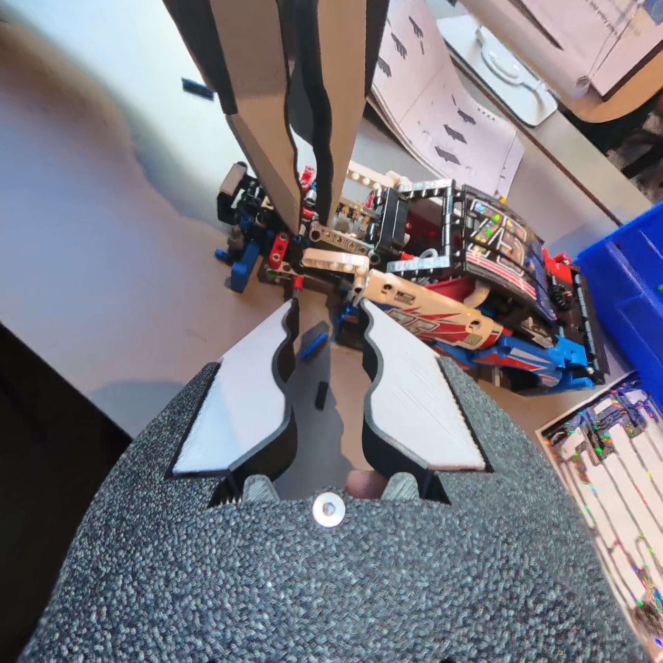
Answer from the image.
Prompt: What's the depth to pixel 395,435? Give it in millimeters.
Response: Roughly 69 mm from the viewpoint.

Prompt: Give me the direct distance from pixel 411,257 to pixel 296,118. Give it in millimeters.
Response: 107 mm

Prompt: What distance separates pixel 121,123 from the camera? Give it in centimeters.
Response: Close to 19 cm.

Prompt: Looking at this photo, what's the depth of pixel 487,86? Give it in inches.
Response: Pixel 487,86 sits about 17 in away.

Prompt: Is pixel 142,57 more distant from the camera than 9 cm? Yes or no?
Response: yes

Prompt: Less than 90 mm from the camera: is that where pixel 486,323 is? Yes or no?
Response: no

